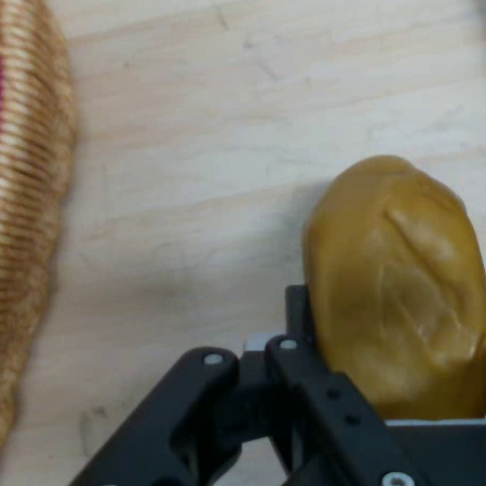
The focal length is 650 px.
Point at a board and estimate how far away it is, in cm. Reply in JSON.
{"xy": [210, 149], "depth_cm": 24.9}
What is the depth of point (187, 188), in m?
0.249
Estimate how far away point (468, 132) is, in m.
0.234
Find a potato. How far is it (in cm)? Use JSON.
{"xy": [400, 300], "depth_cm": 15.1}
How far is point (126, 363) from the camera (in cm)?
24.5
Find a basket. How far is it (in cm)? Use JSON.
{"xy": [32, 202], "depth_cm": 20.2}
